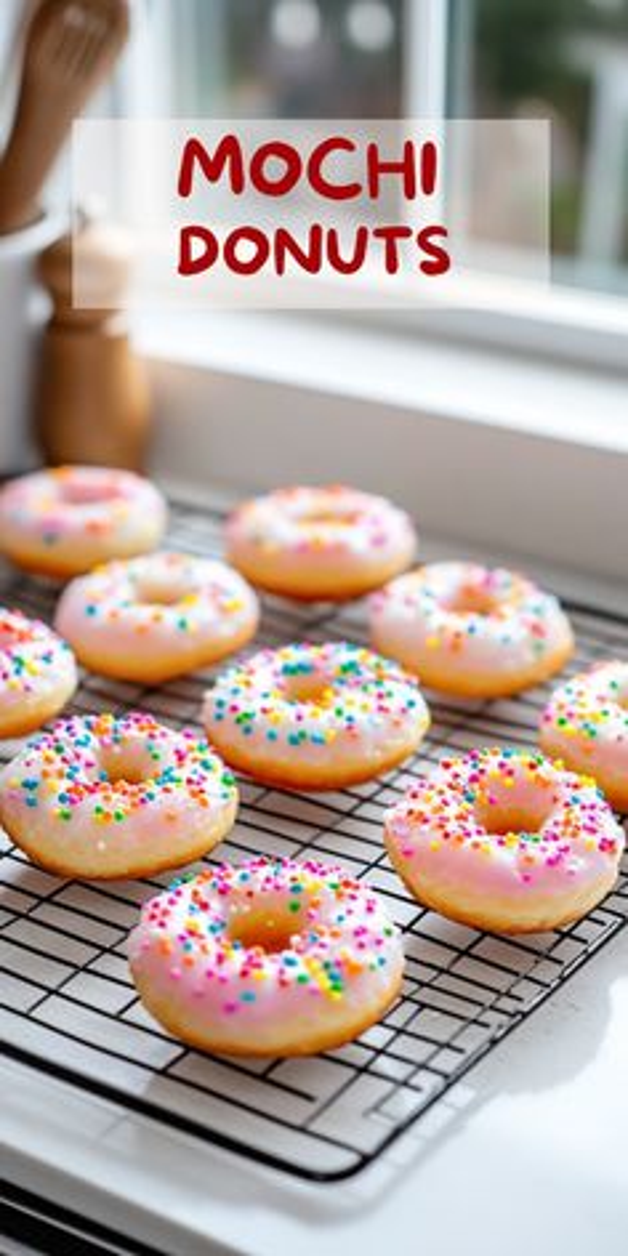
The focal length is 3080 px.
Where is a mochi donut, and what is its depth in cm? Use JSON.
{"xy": [267, 959], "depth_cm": 90.7}
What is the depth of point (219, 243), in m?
1.276
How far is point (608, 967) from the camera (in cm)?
94.8
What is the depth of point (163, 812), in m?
0.969
